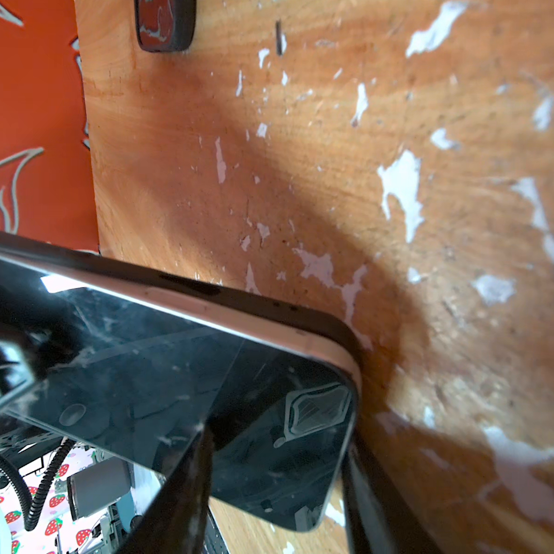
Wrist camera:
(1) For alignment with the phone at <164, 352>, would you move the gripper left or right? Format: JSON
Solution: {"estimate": "left"}
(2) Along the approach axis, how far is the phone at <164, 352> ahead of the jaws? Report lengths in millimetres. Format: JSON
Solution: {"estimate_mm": 6}
